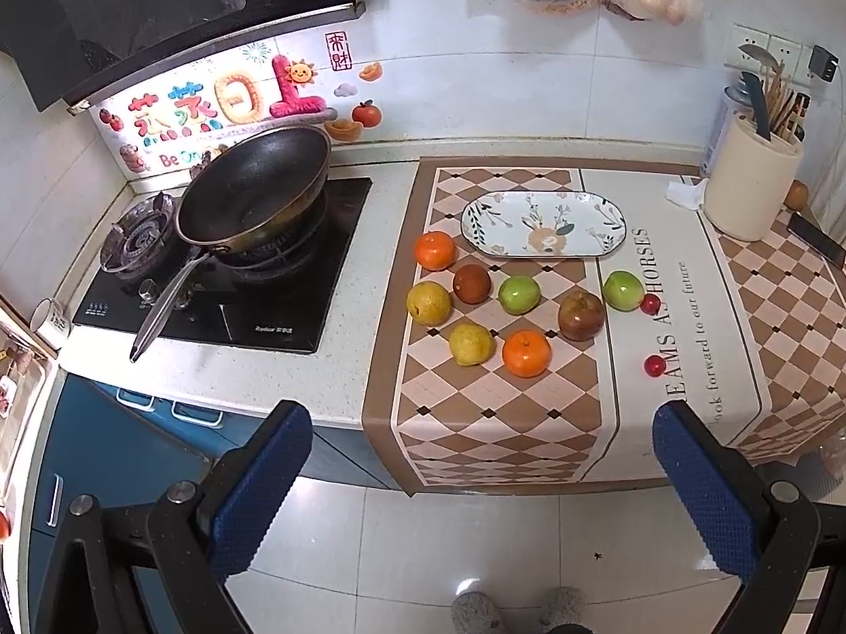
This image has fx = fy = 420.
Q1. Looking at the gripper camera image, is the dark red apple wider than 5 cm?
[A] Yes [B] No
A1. [A] Yes

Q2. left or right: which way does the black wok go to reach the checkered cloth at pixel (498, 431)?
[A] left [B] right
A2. [B] right

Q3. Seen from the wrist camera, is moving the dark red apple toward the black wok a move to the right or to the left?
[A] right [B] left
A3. [B] left

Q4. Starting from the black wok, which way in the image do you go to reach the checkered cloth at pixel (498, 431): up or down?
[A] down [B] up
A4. [A] down

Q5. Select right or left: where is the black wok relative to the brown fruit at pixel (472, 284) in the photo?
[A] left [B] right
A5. [A] left

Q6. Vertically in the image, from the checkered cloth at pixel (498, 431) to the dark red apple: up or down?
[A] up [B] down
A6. [A] up

